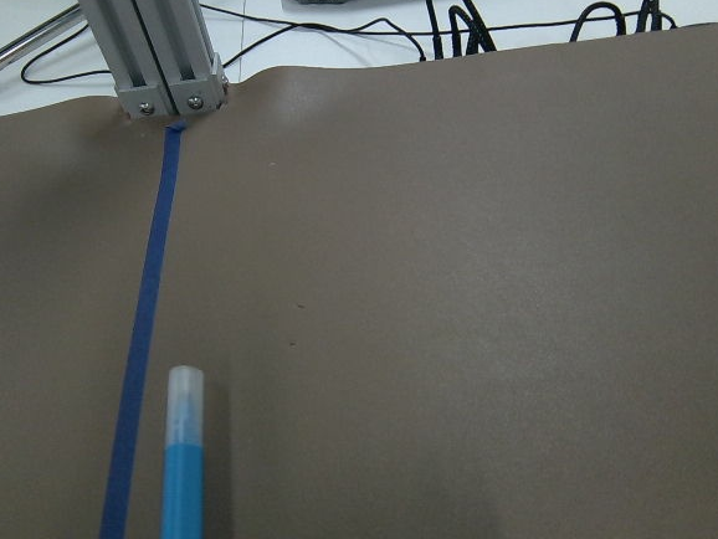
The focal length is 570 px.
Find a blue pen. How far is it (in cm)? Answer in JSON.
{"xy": [181, 511], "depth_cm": 21.5}
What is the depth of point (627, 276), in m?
0.274
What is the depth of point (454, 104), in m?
0.371
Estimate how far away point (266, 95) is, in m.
0.391
